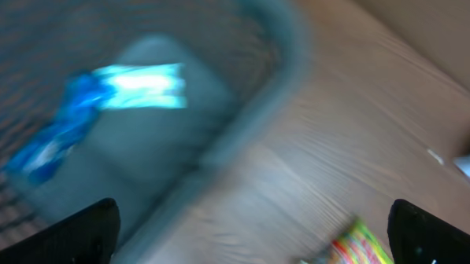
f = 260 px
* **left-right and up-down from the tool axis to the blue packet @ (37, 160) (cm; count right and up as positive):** (-33.2, -15.3)
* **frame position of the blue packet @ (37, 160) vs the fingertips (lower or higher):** higher
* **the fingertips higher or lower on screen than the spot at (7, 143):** lower
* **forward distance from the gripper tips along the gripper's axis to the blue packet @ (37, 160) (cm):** 25.6
